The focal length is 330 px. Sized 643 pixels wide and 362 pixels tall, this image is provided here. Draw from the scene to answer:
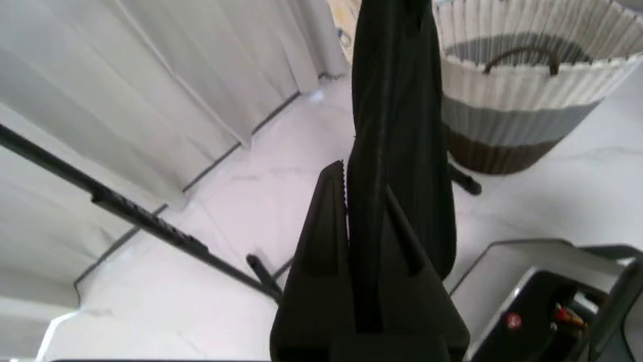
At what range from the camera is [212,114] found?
1.339 meters

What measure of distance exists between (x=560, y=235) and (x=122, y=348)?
150.6 centimetres

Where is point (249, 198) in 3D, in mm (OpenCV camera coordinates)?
(-294, 73, 1369)

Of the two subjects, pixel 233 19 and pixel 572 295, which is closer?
pixel 572 295

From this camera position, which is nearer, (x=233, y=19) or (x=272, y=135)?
(x=233, y=19)

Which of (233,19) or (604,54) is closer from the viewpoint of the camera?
(604,54)

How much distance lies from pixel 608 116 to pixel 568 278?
73.2 centimetres

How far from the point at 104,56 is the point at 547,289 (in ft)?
4.447

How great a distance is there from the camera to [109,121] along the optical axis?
1.142 metres

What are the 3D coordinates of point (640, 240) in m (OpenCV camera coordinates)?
(0.873, 0.164, 0.906)

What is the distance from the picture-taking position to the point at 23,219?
1115 mm

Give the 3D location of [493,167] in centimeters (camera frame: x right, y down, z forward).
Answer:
(56.0, -4.5, 108.4)

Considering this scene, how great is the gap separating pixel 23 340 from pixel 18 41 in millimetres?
1098

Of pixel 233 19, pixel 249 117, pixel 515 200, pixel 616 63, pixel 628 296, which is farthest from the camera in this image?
pixel 249 117

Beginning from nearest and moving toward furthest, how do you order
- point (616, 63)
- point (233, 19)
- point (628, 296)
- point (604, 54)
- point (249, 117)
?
point (628, 296)
point (616, 63)
point (604, 54)
point (233, 19)
point (249, 117)

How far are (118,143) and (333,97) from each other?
89.6 centimetres

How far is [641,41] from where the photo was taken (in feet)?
2.425

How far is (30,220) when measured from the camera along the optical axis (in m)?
1.133

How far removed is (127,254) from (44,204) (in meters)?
0.366

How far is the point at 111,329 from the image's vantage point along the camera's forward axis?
1232 mm

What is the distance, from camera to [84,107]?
41.80 inches

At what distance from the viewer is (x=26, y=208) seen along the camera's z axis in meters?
1.108

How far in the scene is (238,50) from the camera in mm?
1314
